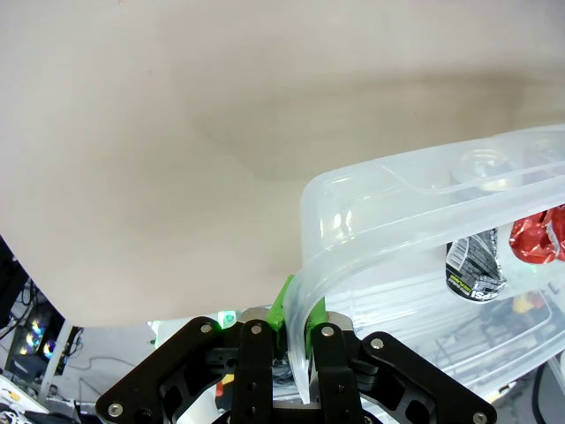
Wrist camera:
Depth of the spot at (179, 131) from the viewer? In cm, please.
About 29.6 centimetres from the camera.
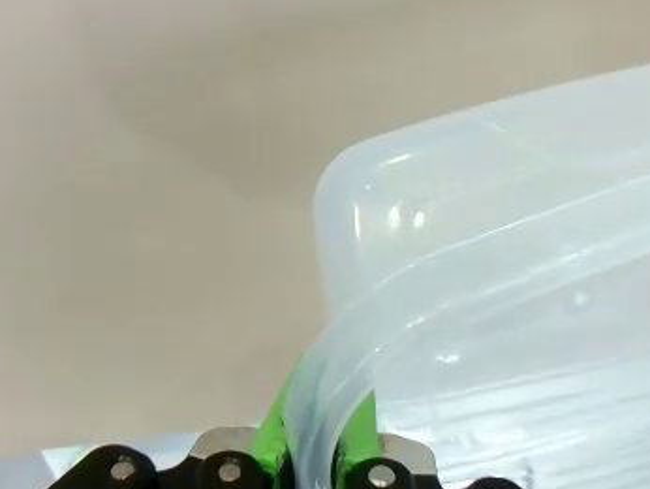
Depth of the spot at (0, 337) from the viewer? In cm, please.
About 37.8 centimetres from the camera.
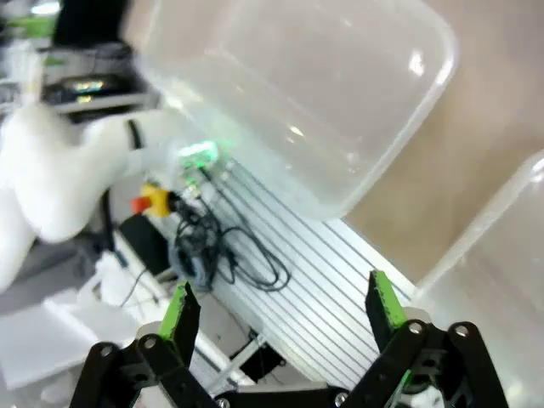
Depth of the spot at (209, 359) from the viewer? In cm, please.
About 72.7 centimetres from the camera.
